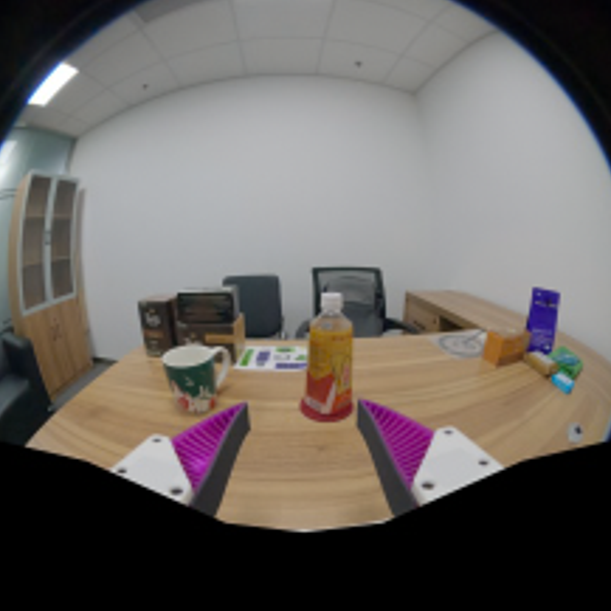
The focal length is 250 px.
What's the distance from my viewpoint to the point at (x=215, y=198)? -> 1.495 m.
Tell me the distance between the camera and the point at (x=305, y=468). -> 0.250 m.
Looking at this photo, what's the depth of the bottle at (x=330, y=361)? -> 0.325 m.
What's the 3D distance the bottle at (x=330, y=361) to the point at (x=305, y=468)? -> 0.147 m.
